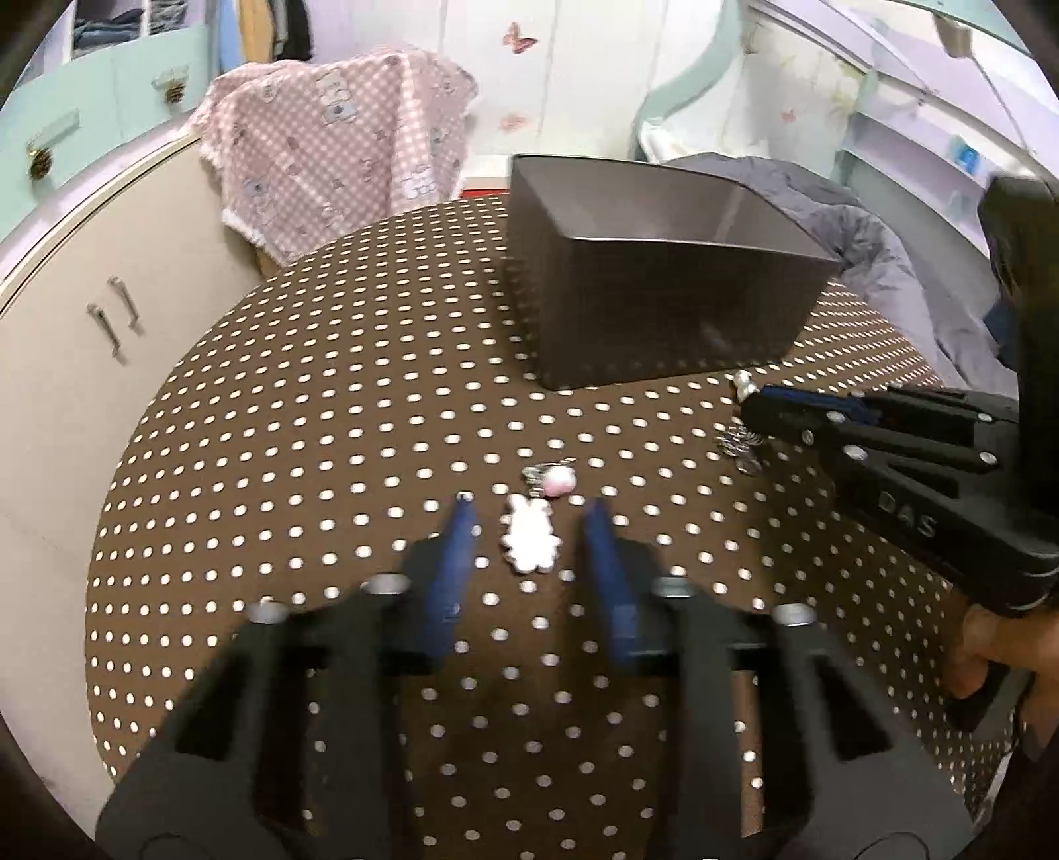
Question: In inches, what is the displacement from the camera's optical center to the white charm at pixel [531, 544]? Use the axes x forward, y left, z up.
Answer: (4.7, 0.0, -1.6)

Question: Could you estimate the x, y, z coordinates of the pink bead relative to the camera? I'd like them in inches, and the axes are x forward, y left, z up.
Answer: (5.2, -0.4, -0.9)

